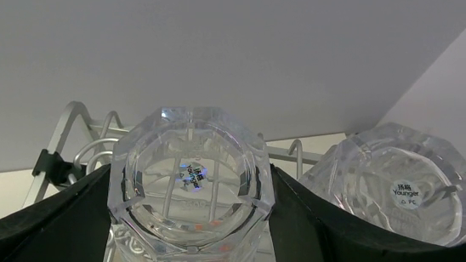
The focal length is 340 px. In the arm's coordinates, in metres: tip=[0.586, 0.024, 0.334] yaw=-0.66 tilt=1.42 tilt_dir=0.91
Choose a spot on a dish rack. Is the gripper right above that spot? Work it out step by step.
Dish rack: at (102, 133)
Where the gripper would land: (190, 174)
Gap right in the picture ≈ -0.069 m
Gap up in the picture ≈ 0.066 m
Picture right, in the arm's axes = (cos(yaw), sin(yaw)) = (cos(-0.66), sin(-0.66)) = (0.790, -0.613)
Picture up, in the arm's axes = (-sin(yaw), cos(yaw)) = (0.613, 0.790)
Move = gap right * picture right + gap up * picture up = -0.069 * (0.790, -0.613) + 0.066 * (0.613, 0.790) = (-0.014, 0.094) m
New position = tip + move = (0.586, 0.024) + (-0.014, 0.094) = (0.572, 0.118) m
Length of the move = sqrt((-0.014)^2 + 0.094^2) = 0.095 m
Lined up (within 0.02 m)? 0.095 >= 0.02, so no
